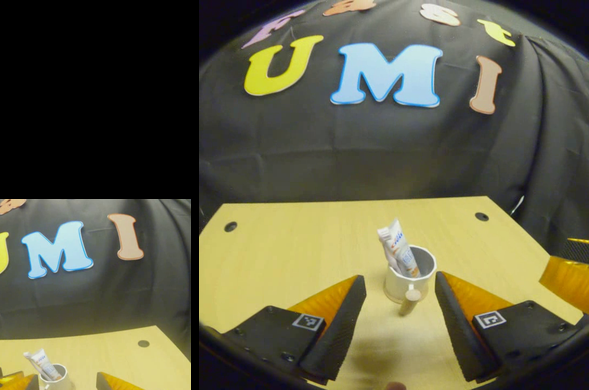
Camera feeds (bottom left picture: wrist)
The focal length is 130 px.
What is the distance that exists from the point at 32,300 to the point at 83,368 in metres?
0.501

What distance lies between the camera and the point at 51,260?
2.091 ft

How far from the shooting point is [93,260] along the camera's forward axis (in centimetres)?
63.3

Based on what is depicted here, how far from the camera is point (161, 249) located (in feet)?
2.016

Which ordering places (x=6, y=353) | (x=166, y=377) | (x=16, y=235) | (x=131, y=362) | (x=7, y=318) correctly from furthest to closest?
(x=7, y=318) > (x=16, y=235) > (x=6, y=353) > (x=131, y=362) > (x=166, y=377)

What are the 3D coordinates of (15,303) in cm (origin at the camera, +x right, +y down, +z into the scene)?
(-47.6, 4.5, 67.3)

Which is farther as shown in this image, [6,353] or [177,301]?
[177,301]

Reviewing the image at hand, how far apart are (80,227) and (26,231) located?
31.4 cm

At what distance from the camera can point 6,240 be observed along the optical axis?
61.3 cm

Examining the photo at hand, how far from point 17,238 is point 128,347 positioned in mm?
891

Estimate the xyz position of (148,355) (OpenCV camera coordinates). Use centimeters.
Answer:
(22.7, 25.6, 43.4)

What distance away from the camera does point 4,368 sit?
14.32 inches

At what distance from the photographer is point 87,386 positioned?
30.5 centimetres

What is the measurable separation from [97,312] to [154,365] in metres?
0.413

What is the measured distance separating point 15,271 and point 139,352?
79.1 cm

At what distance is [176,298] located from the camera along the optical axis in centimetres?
65.3

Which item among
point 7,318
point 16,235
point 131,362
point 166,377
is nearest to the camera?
point 166,377

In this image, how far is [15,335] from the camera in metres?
0.701

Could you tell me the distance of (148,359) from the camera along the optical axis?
41.2 cm

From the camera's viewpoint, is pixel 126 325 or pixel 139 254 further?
pixel 126 325

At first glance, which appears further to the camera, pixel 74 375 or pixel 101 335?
pixel 101 335

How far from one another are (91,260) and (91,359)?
1.656ft

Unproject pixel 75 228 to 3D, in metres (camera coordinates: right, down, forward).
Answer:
(-0.079, -0.397, 0.605)
